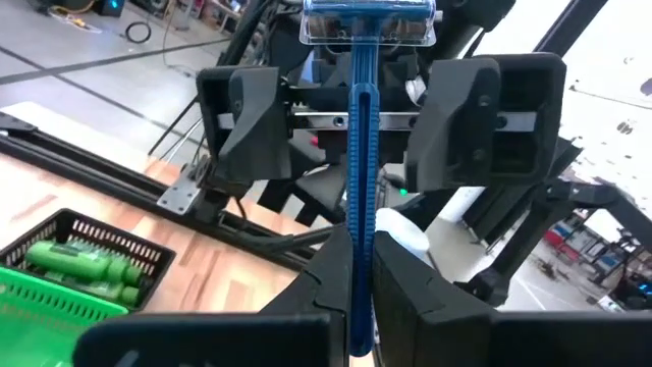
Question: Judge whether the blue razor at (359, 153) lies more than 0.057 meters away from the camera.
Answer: Yep

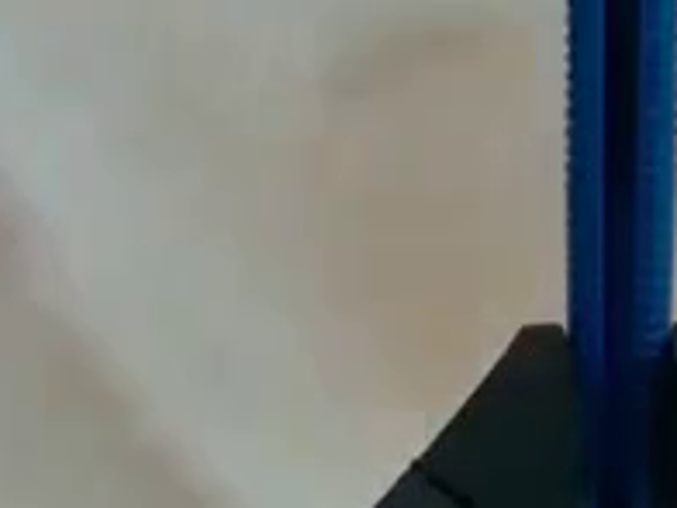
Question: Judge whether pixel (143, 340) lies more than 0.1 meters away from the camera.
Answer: Yep

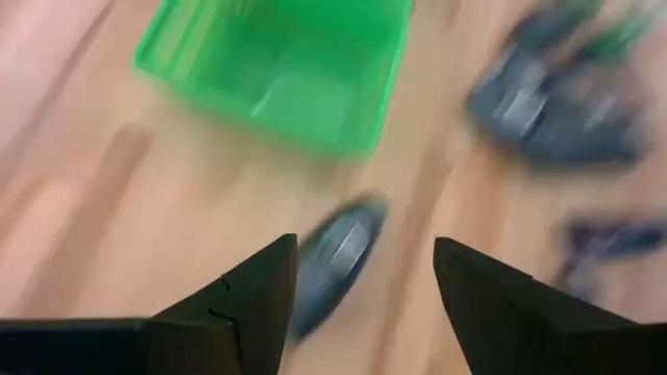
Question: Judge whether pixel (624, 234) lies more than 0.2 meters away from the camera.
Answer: Yep

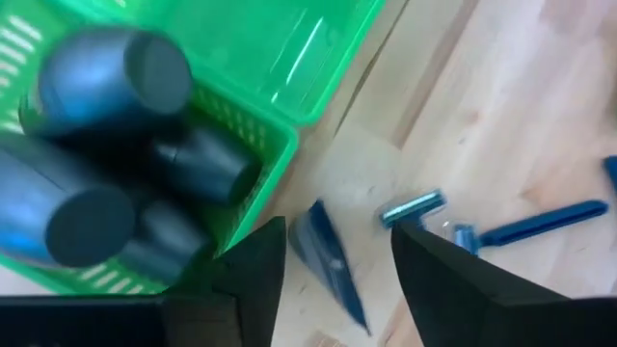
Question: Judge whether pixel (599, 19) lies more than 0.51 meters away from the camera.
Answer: Nope

